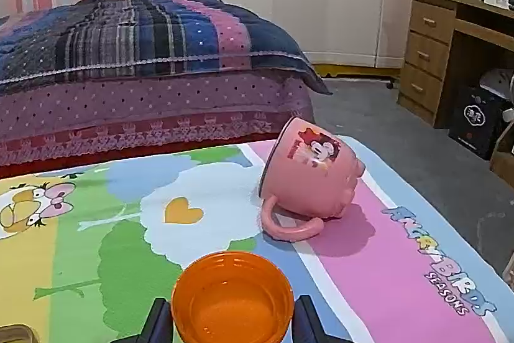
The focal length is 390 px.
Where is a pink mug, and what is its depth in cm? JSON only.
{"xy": [311, 173], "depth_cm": 29.3}
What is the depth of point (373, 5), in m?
2.231
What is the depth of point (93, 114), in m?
0.955
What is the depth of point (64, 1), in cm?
232.6
